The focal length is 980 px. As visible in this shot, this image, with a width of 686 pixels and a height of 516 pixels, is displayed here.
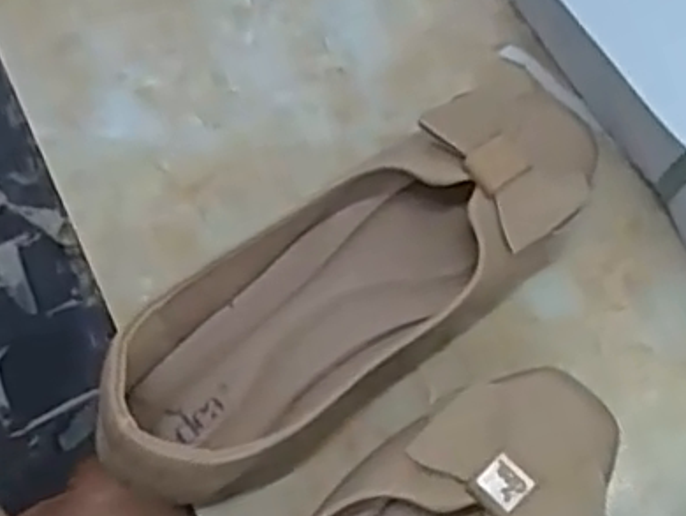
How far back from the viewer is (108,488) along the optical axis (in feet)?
1.441

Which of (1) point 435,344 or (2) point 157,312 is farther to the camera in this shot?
(1) point 435,344

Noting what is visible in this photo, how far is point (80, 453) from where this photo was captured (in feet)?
1.485

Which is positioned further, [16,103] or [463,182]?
[16,103]

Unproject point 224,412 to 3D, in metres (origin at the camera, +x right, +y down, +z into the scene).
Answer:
(-0.051, 0.066, 0.423)

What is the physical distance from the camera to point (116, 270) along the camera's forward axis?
1.551 ft

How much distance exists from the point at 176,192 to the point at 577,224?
194mm

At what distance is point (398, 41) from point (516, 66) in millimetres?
61

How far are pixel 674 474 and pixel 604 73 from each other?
0.199m

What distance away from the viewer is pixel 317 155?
1.591 feet

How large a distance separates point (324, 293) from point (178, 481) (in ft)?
0.351

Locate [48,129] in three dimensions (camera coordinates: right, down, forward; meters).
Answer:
(-0.148, -0.064, 0.500)

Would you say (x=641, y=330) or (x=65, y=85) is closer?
(x=641, y=330)

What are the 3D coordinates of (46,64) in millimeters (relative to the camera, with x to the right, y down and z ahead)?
(-153, -100, 514)

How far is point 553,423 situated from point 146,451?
15.9cm

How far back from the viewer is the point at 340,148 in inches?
19.17

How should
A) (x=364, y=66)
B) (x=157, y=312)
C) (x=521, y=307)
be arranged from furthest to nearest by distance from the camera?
(x=364, y=66) > (x=521, y=307) > (x=157, y=312)

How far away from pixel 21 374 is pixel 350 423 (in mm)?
158

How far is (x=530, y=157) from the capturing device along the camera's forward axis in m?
0.422

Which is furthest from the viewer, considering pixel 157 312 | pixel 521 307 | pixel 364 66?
pixel 364 66

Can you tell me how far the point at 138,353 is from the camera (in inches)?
15.94

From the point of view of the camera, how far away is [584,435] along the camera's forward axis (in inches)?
15.29

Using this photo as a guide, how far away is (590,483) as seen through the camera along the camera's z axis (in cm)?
37.5
